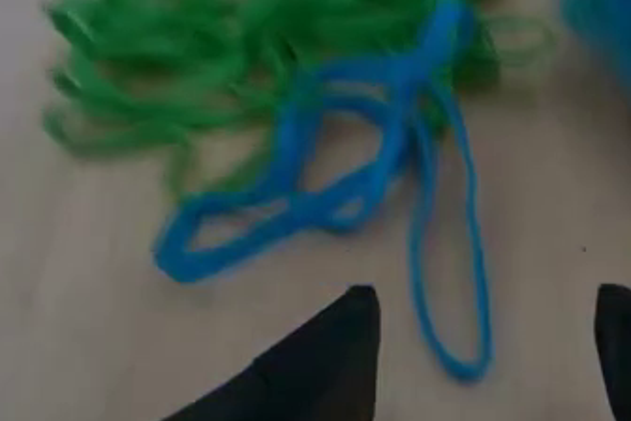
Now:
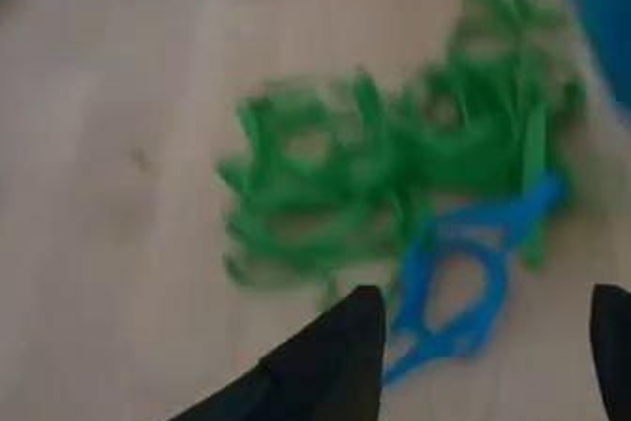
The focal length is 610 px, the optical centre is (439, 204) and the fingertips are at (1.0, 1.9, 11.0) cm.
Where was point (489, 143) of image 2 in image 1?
out of view
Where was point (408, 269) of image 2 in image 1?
[285, 132]
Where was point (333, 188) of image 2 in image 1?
[201, 41]
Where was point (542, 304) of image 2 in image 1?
[447, 174]
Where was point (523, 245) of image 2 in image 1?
[427, 106]
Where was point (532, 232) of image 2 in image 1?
[439, 92]
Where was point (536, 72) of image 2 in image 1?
out of view
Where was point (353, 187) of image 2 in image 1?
[227, 41]
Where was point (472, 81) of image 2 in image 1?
out of view
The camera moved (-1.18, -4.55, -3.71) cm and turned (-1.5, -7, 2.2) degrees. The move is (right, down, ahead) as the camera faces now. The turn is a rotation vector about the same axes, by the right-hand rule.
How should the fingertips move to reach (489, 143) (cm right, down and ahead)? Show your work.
Same point in image 1: out of view, so can't triangulate
Depth by eye ≈ 21.3 cm
Right of the camera = (x - centre x) · depth / focal length = (489 - 439) · 21.3 / 610 = 1.7 cm
Down from the camera = (y - centre y) · depth / focal length = (143 - 204) · 21.3 / 610 = -2.1 cm
From the fingertips = (right, down, depth) - fingertips = (1.7, -2.1, 21.3) - (1.0, 1.9, 11.0) = (0.7, -4.0, 10.3) cm
Would the fingertips close on that exact spot? no
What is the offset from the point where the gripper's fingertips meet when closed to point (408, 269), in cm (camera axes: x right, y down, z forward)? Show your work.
Same point in image 1: (285, 132)
Lens distortion: small
Corrected for the turn = (285, 132) rotated by (1.5, 7, -2.2) degrees = (359, 122)
Shift in y = 122 - 269 = -147 px
Pixels from centre = 122 - 204 = -82 px
Depth = (focal length · move down - pixels from centre · move ahead) / shift = (610 · (-4.55) - (-82) · (-3.71)) / (-147) = (-2775.5 - 304.22) / (-147) = -3079.72 / (-147) = 21.0 cm
Right of the camera = (x - centre x) · depth / focal length = (408 - 439) · 21.0 / 610 = -1.1 cm
Down from the camera = (y - centre y) · depth / focal length = (269 - 204) · 21.0 / 610 = 2.2 cm
From the fingertips = (right, down, depth) - fingertips = (-1.1, 2.2, 21.0) - (1.0, 1.9, 11.0) = (-2.1, 0.3, 10.0) cm
Would the fingertips close on that exact spot? no
